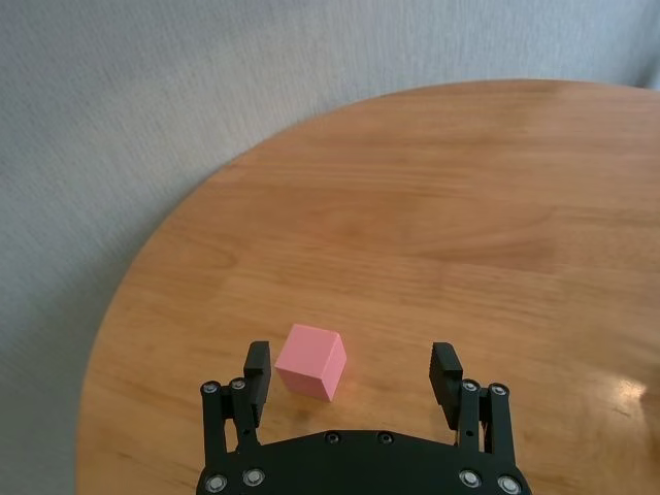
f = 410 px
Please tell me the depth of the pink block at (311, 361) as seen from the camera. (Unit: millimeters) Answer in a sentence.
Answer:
From the lens, the pink block at (311, 361) is about 229 mm away.
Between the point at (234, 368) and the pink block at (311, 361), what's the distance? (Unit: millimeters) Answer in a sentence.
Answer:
As the crow flies, the point at (234, 368) to the pink block at (311, 361) is 70 mm.
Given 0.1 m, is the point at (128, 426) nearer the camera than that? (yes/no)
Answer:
No
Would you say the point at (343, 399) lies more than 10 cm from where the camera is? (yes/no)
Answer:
Yes
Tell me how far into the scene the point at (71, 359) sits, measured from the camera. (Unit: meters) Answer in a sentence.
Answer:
Along the camera's viewing axis, the point at (71, 359) is 0.456 m out.
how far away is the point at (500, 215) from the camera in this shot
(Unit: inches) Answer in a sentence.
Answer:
From the viewpoint of this photo, the point at (500, 215) is 12.8 in away.
